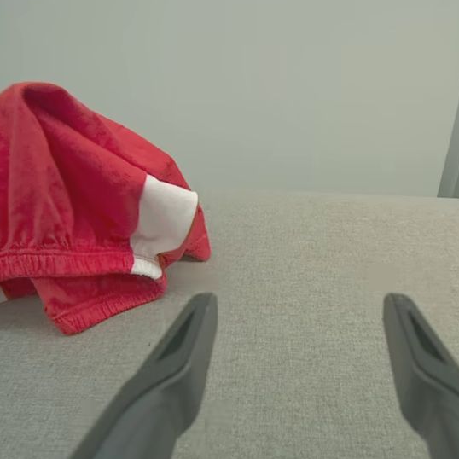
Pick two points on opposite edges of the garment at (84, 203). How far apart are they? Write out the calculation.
Actual size ≈ 13.5 cm
Edge pixels: (49, 316), (111, 121)
Size in pixels = √((111 − 49)² + (316 − 121)²) = 205 px
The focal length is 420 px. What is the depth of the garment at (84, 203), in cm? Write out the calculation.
Distance from the camera = focal length × actual size ÷ size in pixels = 420 × 13.5 ÷ 205 = 27.7 cm
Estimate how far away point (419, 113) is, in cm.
76.4
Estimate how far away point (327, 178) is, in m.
0.83
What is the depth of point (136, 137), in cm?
31.4
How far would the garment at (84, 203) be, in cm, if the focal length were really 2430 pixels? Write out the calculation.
Distance from the camera = focal length × actual size ÷ size in pixels = 2430 × 13.5 ÷ 205 = 160.0 cm
